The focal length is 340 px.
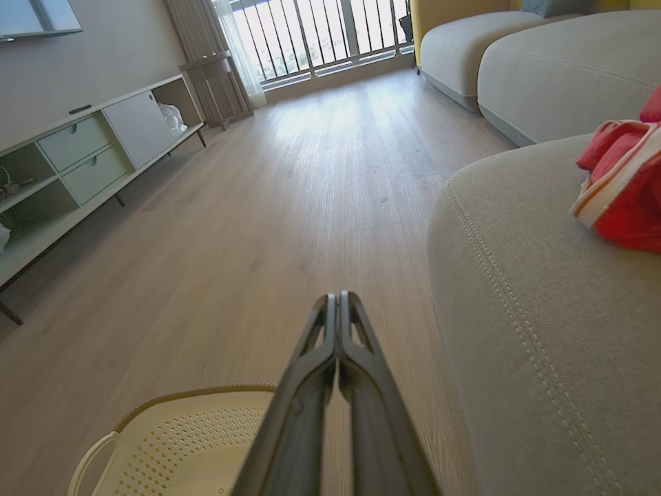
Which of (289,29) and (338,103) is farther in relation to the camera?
(289,29)

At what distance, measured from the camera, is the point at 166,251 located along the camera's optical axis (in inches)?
51.00

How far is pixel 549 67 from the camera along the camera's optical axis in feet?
2.98

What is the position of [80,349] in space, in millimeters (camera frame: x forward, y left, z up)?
(931, 685, -279)

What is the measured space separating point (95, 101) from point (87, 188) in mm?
899

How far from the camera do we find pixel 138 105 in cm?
180.0

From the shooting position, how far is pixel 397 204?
113.6 centimetres

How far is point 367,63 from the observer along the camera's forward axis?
3213 millimetres

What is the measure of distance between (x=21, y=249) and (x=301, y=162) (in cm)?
116.2

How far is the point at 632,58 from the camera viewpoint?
68.6cm

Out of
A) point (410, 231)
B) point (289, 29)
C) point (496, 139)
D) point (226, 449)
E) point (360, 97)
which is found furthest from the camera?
point (289, 29)

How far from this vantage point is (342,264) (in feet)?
3.11

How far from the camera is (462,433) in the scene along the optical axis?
1.697 ft

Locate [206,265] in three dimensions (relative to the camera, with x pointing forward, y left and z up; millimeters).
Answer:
(1129, 408, -59)

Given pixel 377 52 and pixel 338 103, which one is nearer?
pixel 338 103

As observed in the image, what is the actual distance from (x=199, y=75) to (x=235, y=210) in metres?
2.05

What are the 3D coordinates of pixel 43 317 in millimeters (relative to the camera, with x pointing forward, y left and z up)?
(1123, 952, -232)

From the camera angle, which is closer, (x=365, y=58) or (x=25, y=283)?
(x=25, y=283)

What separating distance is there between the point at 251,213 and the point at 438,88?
1523 millimetres

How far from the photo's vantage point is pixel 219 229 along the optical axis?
133.1cm

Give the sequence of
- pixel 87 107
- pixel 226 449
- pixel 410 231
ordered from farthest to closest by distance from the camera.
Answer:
pixel 87 107
pixel 410 231
pixel 226 449

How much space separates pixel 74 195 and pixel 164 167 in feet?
3.51

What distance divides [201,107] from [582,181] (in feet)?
10.71
